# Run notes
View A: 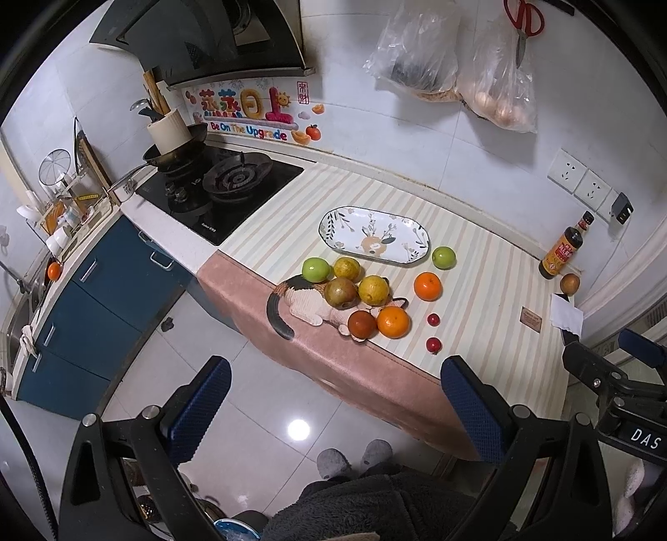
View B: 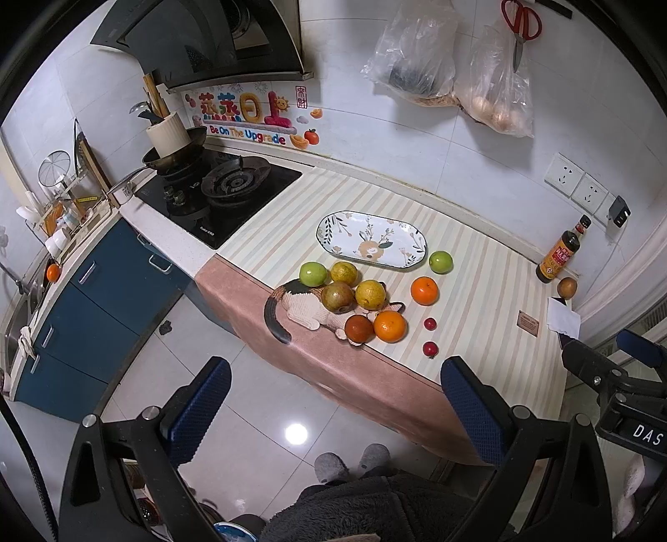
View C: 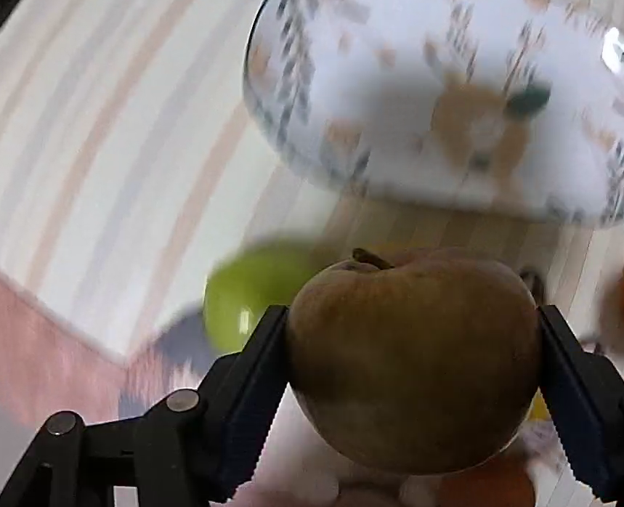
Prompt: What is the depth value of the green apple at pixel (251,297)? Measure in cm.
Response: 20.1

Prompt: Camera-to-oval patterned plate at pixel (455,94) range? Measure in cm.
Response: 25.2

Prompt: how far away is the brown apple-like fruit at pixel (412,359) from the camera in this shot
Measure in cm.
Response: 8.8

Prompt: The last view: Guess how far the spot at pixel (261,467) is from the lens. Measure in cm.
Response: 24.3

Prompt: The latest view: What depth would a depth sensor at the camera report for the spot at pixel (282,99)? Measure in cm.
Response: 23.3

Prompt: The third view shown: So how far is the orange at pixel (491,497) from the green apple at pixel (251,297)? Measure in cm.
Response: 15.9

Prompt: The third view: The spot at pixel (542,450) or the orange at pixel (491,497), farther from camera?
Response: spot at pixel (542,450)

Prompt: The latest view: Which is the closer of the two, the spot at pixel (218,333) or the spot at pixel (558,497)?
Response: spot at pixel (218,333)

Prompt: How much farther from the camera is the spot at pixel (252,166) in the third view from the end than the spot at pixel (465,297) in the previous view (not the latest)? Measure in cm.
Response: 23.8

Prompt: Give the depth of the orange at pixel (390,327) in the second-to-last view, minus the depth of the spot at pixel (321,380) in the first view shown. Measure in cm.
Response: -11.1

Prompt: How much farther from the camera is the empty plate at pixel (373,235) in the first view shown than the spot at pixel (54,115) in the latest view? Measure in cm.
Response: 38.9

